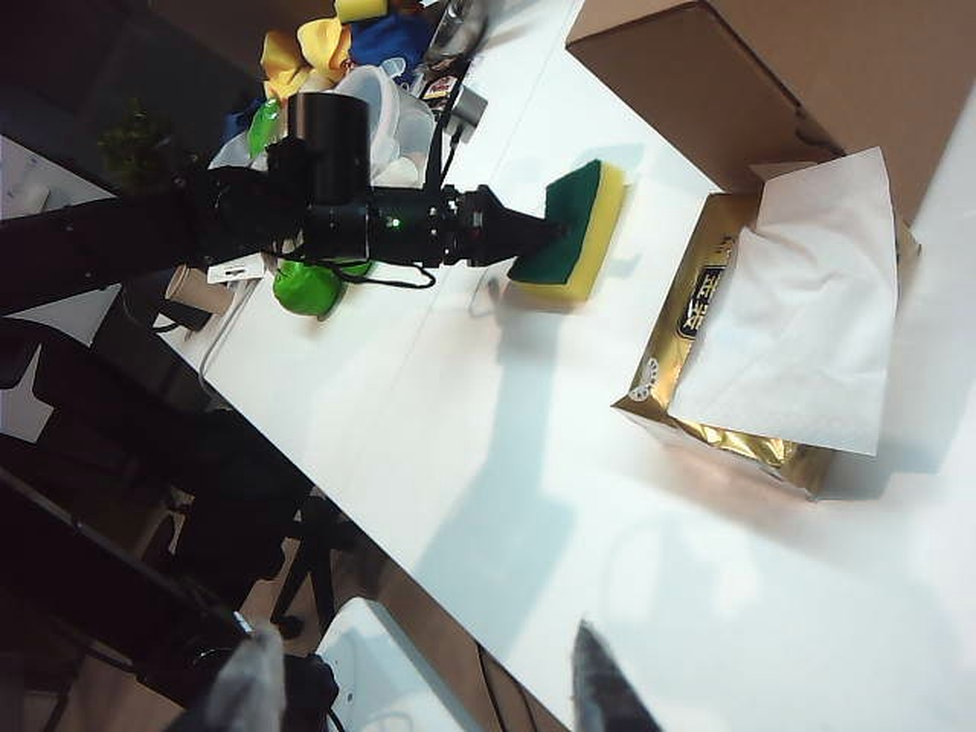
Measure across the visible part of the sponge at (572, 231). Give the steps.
True span ≈ 11.1 cm
Edge pixels: (543, 296), (604, 161)
Span in the image = √((604 - 543)² + (296 - 161)²) = 148 px
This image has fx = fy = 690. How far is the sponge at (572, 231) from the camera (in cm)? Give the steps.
Distance = focal length × true span / span in the image = 690 × 11.1 / 148 = 51.8 cm
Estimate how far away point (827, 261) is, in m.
0.306
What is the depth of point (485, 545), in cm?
49.6
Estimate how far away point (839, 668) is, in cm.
29.4
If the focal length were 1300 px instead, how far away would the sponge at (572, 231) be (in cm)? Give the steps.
Distance = focal length × true span / span in the image = 1300 × 11.1 / 148 = 97.5 cm
